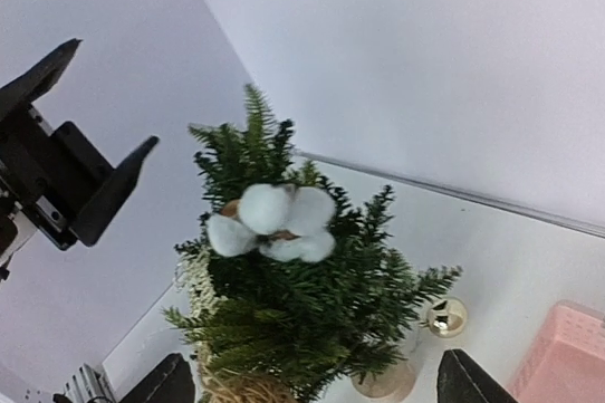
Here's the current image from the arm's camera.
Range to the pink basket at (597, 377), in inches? Approx. 13 inches.
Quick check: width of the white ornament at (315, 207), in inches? Approx. 1 inch.
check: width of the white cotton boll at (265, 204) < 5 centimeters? Yep.
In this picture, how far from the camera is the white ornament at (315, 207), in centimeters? Approx. 23 centimeters.
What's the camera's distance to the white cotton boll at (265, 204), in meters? Approx. 0.22 meters.
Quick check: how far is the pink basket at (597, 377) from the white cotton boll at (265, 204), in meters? Approx. 0.44 meters.
